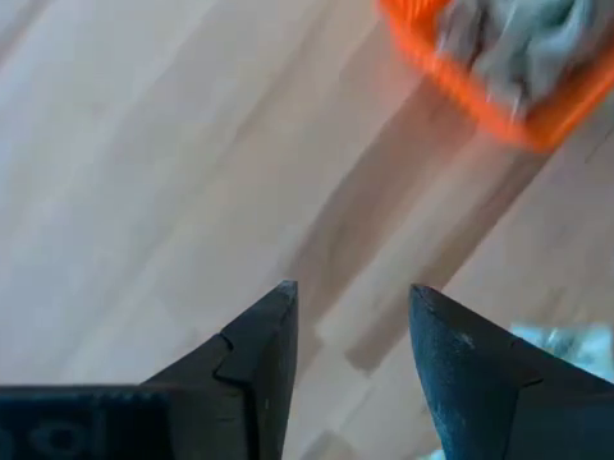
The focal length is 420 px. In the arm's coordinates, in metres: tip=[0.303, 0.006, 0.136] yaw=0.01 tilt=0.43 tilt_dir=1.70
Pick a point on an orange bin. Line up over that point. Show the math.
Orange bin: pixel (536, 132)
Going straight down, the gripper lands at: (352, 282)
Error right in the picture ≈ 0.094 m
Error up in the picture ≈ 0.077 m
Picture right, in the arm's axes = (cos(yaw), sin(yaw)) = (cos(0.01), sin(0.01)) = (1.000, 0.010)
Picture up, in the arm's axes = (-sin(yaw), cos(yaw)) = (-0.010, 1.000)
Move = error right × picture right + error up × picture up = 0.094 × (1.000, 0.010) + 0.077 × (-0.010, 1.000) = (0.093, 0.078) m
Target = tip + move = (0.303, 0.006) + (0.093, 0.078) = (0.396, 0.084) m
Length of the move = √(0.093² + 0.078²) = 0.121 m
Lined up already (within 0.02 m)? 0.121 ≥ 0.02, so no
